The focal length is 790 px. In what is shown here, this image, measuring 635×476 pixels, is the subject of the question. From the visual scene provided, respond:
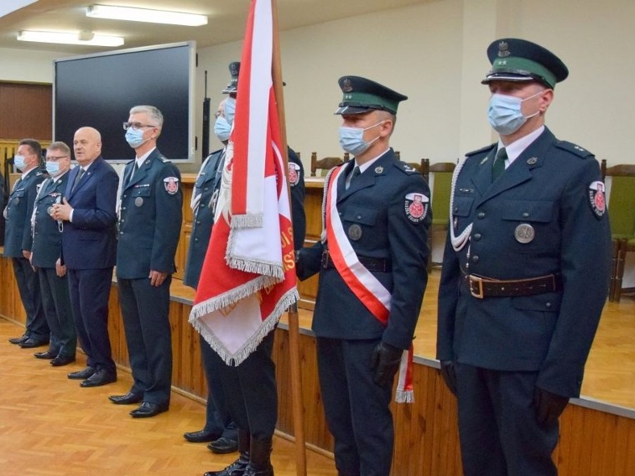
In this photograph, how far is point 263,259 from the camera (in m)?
2.51

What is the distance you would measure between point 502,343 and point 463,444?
335 millimetres

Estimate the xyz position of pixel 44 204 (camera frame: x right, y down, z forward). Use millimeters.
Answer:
(-1852, -224, 5310)

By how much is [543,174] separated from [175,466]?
216 centimetres

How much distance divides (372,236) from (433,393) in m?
0.90

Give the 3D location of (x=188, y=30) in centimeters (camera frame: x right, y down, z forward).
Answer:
(-154, -248, 937)

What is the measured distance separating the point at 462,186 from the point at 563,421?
105 cm

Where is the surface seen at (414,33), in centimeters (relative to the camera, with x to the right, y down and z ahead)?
(97, -204, 785)

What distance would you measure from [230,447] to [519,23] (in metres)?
4.84

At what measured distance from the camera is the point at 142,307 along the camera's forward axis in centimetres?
405

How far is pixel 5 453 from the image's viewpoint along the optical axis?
11.6ft

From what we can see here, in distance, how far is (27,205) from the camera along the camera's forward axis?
594 centimetres

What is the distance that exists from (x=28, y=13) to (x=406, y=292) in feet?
23.2

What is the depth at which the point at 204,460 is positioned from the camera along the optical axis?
11.4ft

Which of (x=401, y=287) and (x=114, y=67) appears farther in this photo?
(x=114, y=67)

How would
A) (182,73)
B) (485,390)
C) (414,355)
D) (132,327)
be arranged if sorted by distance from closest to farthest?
1. (485,390)
2. (414,355)
3. (132,327)
4. (182,73)

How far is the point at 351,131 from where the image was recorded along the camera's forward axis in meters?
2.56

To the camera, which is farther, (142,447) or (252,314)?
(142,447)

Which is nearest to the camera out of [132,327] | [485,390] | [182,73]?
[485,390]

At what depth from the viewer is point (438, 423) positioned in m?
3.09

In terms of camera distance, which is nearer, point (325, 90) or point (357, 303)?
point (357, 303)

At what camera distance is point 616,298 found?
562 cm

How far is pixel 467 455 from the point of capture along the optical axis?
2.14 m
